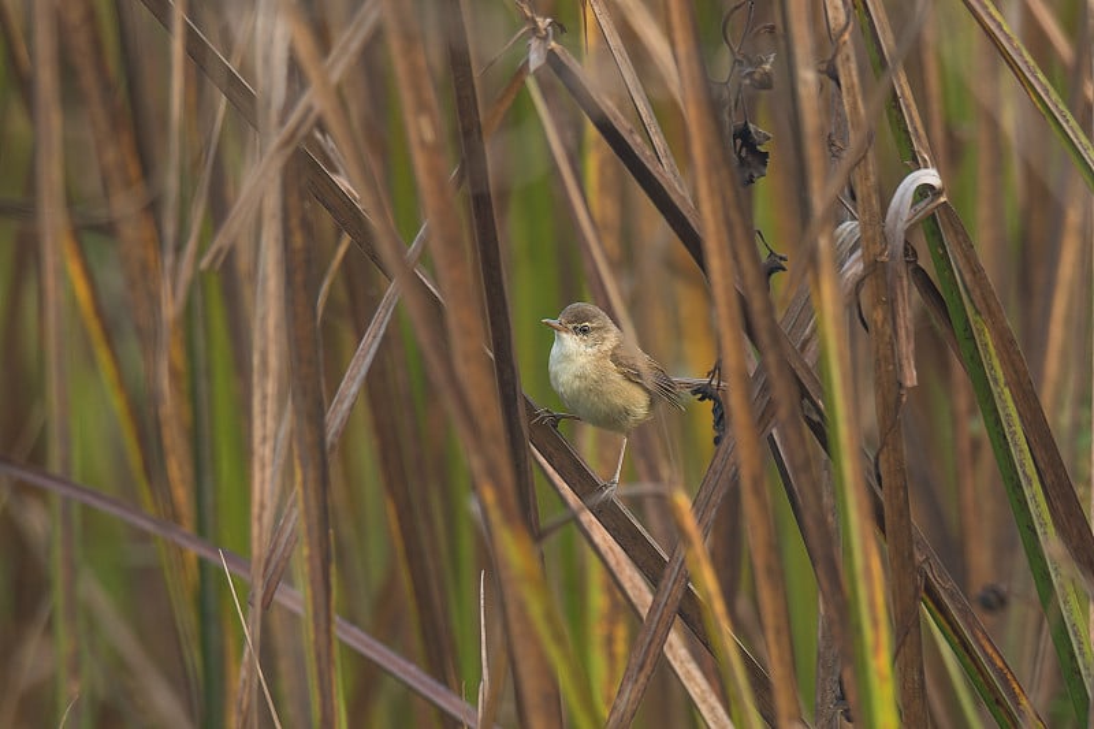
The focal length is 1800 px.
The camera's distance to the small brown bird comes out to 0.83 m.
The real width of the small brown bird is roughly 0.04 m.
